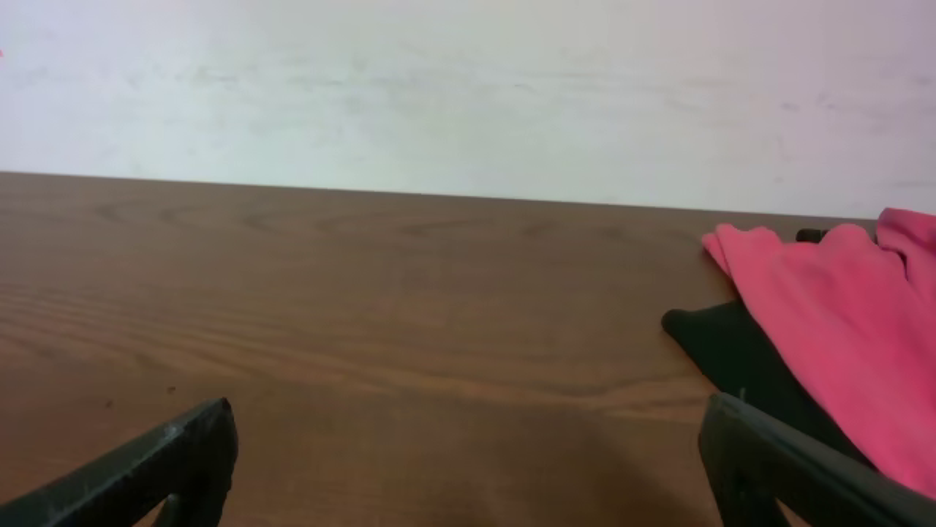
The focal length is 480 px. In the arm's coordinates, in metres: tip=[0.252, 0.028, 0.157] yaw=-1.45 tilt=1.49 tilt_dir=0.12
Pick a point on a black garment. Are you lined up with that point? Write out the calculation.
Black garment: at (739, 359)
Where the gripper would land if lowered vertically: below the picture
Offset right in the picture ≈ 0.201 m
Offset up in the picture ≈ 0.205 m
Picture right, in the arm's axes = (cos(yaw), sin(yaw)) = (cos(-1.45), sin(-1.45)) = (0.121, -0.993)
Picture up, in the arm's axes = (-sin(yaw), cos(yaw)) = (0.993, 0.121)
Move = offset right * picture right + offset up * picture up = 0.201 * (0.121, -0.993) + 0.205 * (0.993, 0.121) = (0.228, -0.175) m
Target = tip + move = (0.252, 0.028) + (0.228, -0.175) = (0.480, -0.147) m
Distance to move = sqrt(0.228^2 + (-0.175)^2) = 0.287 m
Lined up (within 0.02 m)? 0.287 >= 0.02, so no
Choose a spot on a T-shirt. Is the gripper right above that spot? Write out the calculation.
T-shirt: at (848, 315)
Where the gripper would land if lowered vertically: below the picture
Offset right in the picture ≈ 0.299 m
Offset up in the picture ≈ 0.237 m
Picture right, in the arm's axes = (cos(yaw), sin(yaw)) = (cos(-1.45), sin(-1.45)) = (0.121, -0.993)
Picture up, in the arm's axes = (-sin(yaw), cos(yaw)) = (0.993, 0.121)
Move = offset right * picture right + offset up * picture up = 0.299 * (0.121, -0.993) + 0.237 * (0.993, 0.121) = (0.272, -0.268) m
Target = tip + move = (0.252, 0.028) + (0.272, -0.268) = (0.524, -0.240) m
Distance to move = sqrt(0.272^2 + (-0.268)^2) = 0.382 m
Lined up (within 0.02 m)? 0.382 >= 0.02, so no
